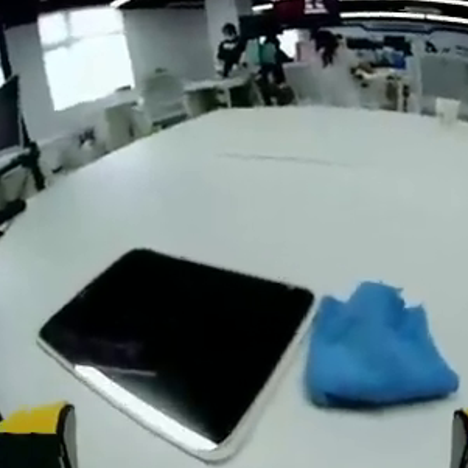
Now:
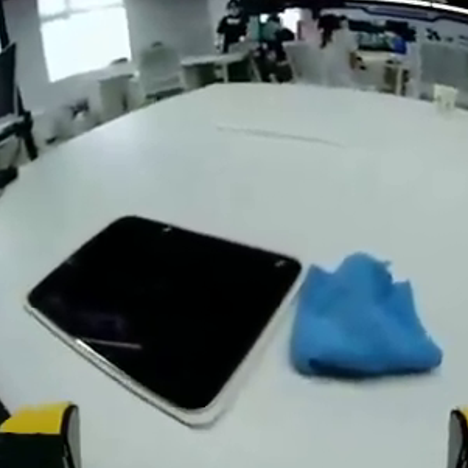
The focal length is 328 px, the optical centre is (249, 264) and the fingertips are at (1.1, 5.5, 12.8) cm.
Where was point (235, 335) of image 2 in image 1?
[249, 368]
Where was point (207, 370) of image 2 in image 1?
[223, 406]
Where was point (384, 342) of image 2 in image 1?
[400, 371]
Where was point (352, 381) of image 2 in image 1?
[368, 411]
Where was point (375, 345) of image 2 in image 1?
[390, 375]
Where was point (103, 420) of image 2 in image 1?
[118, 455]
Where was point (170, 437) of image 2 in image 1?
out of view
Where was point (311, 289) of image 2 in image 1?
[325, 320]
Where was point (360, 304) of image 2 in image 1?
[373, 332]
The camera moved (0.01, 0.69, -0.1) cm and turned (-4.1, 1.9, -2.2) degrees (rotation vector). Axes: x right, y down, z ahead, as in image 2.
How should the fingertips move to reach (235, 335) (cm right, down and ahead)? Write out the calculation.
Match in image 1: (249, 368)
Lens distortion: small
With the camera's turn undone = (249, 368) rotated by (4.1, -1.9, 2.2) degrees = (235, 342)
Shift in y = 342 − 335 = 7 px, too small to triangulate
Depth by eye ≈ 22.2 cm
Right of the camera = (x − centre x) × depth / focal length = (235 − 249) × 22.2 / 328 = -0.9 cm
Down from the camera = (y − centre y) × depth / focal length = (335 − 264) × 22.2 / 328 = 4.8 cm
Offset = (right, down, depth) − fingertips = (-0.9, 4.8, 22.2) − (1.1, 5.5, 12.8) = (-2.0, -0.7, 9.4) cm
Between the fingers? no
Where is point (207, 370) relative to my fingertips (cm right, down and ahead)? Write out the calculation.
Match in image 1: (223, 406)
Lens distortion: too large to triangulate
Depth by eye ≈ 20.1 cm
Right of the camera ≈ -2.7 cm
Down from the camera ≈ 6.8 cm
Offset = (right, down, depth) − fingertips = (-2.7, 6.8, 20.1) − (1.1, 5.5, 12.8) = (-3.8, 1.3, 7.3) cm
Between the fingers? no
